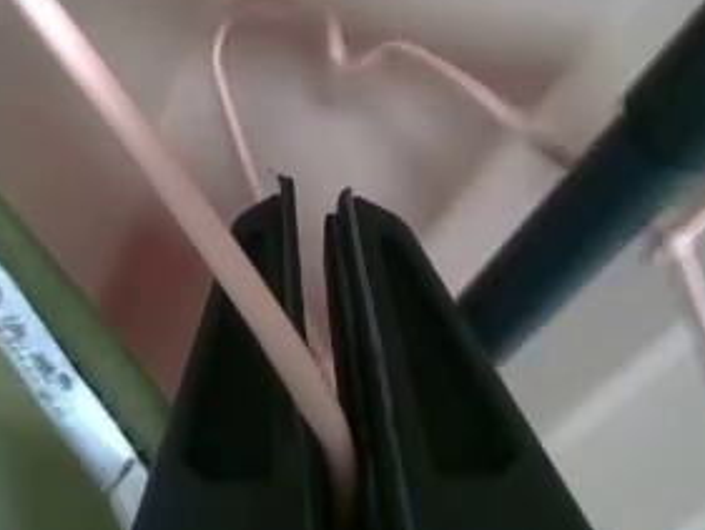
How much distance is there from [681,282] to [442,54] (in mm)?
231

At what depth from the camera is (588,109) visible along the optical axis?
1.232 feet

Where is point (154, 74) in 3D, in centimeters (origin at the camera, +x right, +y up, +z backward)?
(-8.3, 8.0, -33.8)

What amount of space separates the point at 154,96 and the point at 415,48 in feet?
0.367

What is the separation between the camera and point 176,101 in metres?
0.349

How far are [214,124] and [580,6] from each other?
15.8cm

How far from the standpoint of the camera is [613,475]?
2.155ft

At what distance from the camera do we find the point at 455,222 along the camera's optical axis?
1.377 ft

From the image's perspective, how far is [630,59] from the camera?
1.178ft

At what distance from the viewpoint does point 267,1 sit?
1.038ft

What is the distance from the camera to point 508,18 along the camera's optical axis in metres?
0.333

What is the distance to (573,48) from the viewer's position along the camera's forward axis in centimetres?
34.8

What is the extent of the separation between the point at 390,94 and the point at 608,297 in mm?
218

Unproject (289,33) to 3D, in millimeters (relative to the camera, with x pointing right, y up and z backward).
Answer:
(-25, 92, -328)

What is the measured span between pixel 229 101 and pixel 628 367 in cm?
34.2

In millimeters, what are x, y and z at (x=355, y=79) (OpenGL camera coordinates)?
(1, 78, -348)

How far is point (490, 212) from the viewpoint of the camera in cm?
41.7
